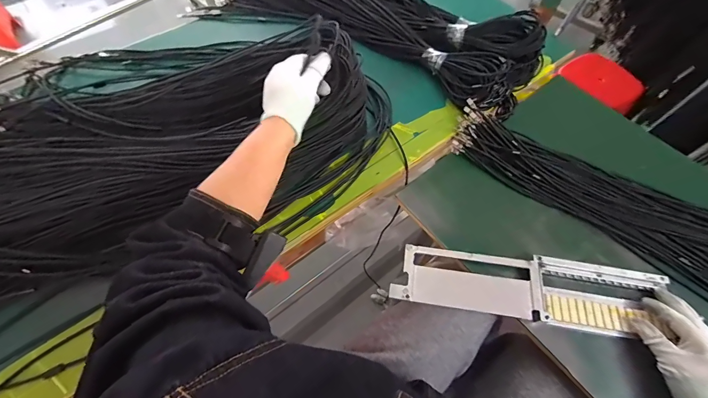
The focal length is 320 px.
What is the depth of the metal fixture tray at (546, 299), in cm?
48.7
